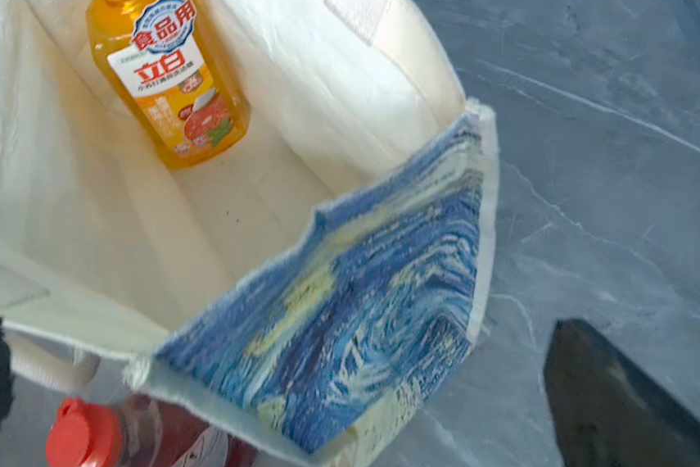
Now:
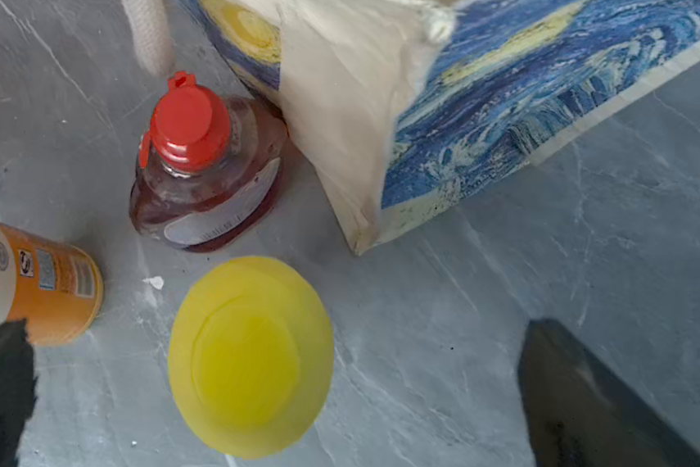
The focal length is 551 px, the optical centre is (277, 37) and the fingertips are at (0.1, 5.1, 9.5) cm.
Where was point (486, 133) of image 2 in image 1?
[361, 357]
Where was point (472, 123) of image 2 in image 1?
[325, 362]
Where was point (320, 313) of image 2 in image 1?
out of view
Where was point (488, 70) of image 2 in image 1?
[292, 330]
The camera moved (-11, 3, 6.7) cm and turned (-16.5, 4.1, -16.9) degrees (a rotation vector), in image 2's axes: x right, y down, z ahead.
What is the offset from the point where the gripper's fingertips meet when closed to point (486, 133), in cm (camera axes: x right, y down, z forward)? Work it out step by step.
Match in image 1: (361, 357)
Lens distortion: small
With the camera's turn undone = (361, 357) rotated by (16.5, -4.1, 16.9) degrees = (250, 176)
Parallax in x = 250 - 486 = -236 px
Pixels from centre = 250 - 277 = -27 px
Depth = (focal length * move right - pixels from centre * move ahead) / parallax = (551 * (-11) - (-27) * 6.7) / (-236) = (-6061 - (-180.9)) / (-236) = -5880.1 / (-236) = 24.9 cm
Right of the camera ~ 9.5 cm
Down from the camera ~ 4.1 cm
Offset = (right, down, depth) - fingertips = (9.5, 4.1, 24.9) - (0.1, 5.1, 9.5) = (9.4, -1.0, 15.4) cm
Between the fingers? no
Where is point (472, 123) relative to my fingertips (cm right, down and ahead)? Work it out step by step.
Match in image 1: (325, 362)
Lens distortion: small
With the camera's turn undone = (325, 362) rotated by (16.5, -4.1, 16.9) degrees = (219, 171)
Parallax in x = 219 - 472 = -253 px
Pixels from centre = 219 - 277 = -58 px
Depth = (focal length * move right - pixels from centre * move ahead) / parallax = (551 * (-11) - (-58) * 6.7) / (-253) = (-6061 - (-388.6)) / (-253) = -5672.4 / (-253) = 22.4 cm
Right of the camera ~ 7.9 cm
Down from the camera ~ 3.2 cm
Offset = (right, down, depth) - fingertips = (7.9, 3.2, 22.4) - (0.1, 5.1, 9.5) = (7.8, -1.9, 12.9) cm
Between the fingers? no
